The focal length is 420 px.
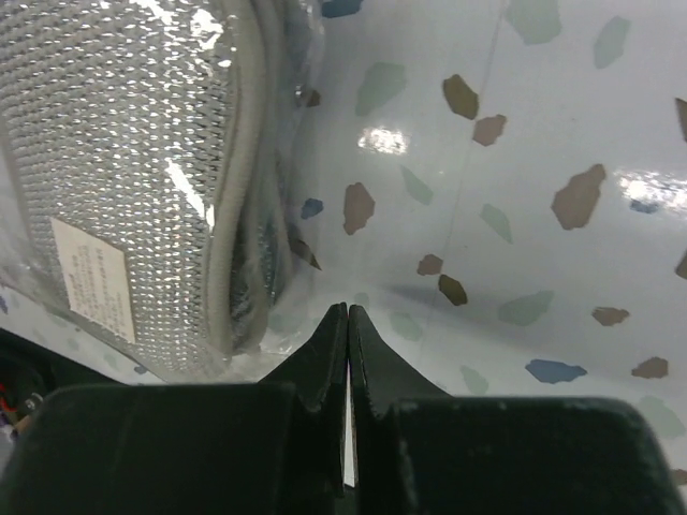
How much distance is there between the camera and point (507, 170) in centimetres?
12.8

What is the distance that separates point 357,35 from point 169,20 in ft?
0.174

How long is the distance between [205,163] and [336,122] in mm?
47

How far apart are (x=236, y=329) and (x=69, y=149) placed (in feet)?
0.268

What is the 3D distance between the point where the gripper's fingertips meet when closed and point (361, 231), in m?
0.032

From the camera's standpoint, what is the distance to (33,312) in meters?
0.288

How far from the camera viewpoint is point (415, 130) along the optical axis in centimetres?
13.3

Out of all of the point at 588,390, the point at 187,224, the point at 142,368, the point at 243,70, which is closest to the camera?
the point at 243,70

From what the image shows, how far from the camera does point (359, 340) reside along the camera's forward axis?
10.5cm

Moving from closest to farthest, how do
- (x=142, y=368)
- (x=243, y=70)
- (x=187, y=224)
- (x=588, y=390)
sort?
(x=243, y=70)
(x=187, y=224)
(x=588, y=390)
(x=142, y=368)

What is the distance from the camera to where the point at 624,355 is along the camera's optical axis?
14.1cm

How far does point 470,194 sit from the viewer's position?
13.6cm

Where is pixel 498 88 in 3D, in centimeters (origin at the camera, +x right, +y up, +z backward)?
(4.2, 5.0, -11.9)

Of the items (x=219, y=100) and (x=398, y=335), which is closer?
(x=219, y=100)

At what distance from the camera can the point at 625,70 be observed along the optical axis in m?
0.106

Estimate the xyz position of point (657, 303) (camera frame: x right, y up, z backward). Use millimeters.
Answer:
(95, -12, -130)

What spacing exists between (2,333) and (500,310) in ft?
1.192

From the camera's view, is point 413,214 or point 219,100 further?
point 413,214

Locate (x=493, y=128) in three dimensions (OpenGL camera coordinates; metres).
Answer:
(0.042, 0.040, -0.124)

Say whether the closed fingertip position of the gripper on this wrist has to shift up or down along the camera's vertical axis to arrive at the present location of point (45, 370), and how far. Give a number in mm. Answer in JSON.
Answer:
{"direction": "down", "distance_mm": 61}

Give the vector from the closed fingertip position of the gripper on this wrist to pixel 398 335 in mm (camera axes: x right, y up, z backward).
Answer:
(21, -11, -25)

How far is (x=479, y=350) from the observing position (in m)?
0.163

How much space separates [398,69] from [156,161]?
7.8 cm

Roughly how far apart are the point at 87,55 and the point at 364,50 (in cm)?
8.1

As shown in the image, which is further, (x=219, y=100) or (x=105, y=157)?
(x=105, y=157)

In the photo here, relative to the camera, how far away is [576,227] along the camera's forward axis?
0.422ft

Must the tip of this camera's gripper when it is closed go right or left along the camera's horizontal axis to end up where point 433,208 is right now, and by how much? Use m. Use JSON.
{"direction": "right", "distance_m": 0.029}
